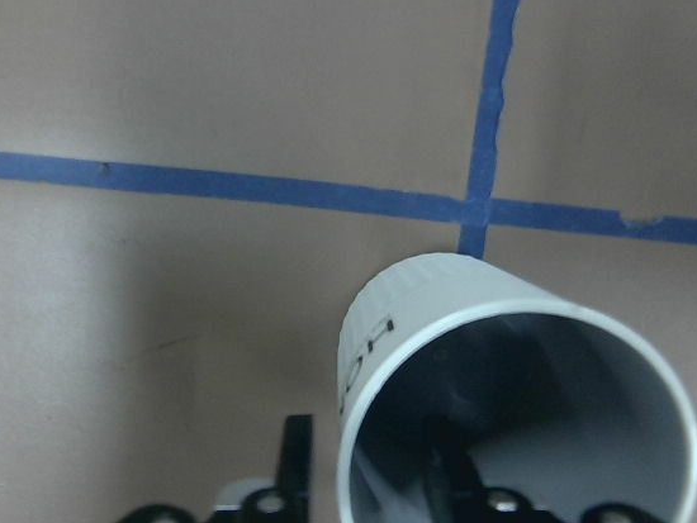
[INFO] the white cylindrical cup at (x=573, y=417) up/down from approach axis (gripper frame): Up 0.3 centimeters.
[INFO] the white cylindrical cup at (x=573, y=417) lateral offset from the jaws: Right 6.4 centimeters.
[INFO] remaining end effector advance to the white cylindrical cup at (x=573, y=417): 1.8 centimeters.
